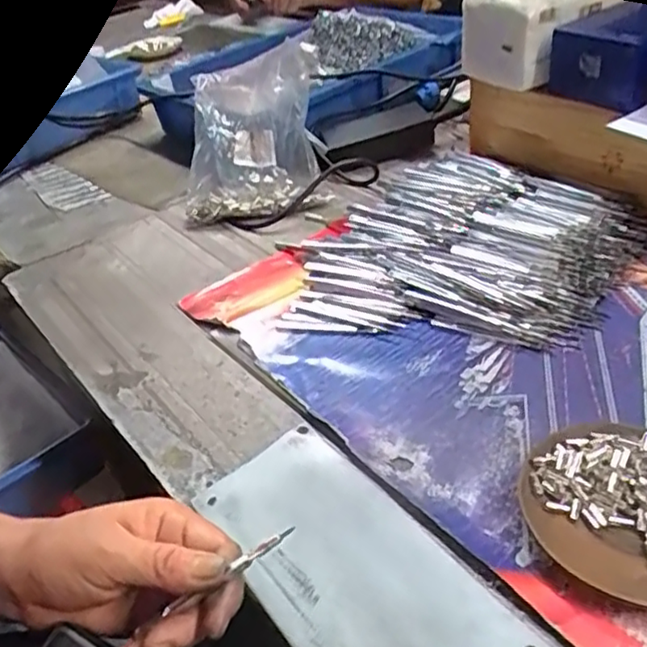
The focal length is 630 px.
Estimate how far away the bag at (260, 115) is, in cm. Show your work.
Endpoints: (269, 50), (268, 216)
Real size: about 18.2 cm
Size in pixels = sqrt((269 - 268)^2 + (216 - 50)^2) = 166 px
Depth = focal length * real size / size in pixels = 630 * 18.2 / 166 = 69.1 cm
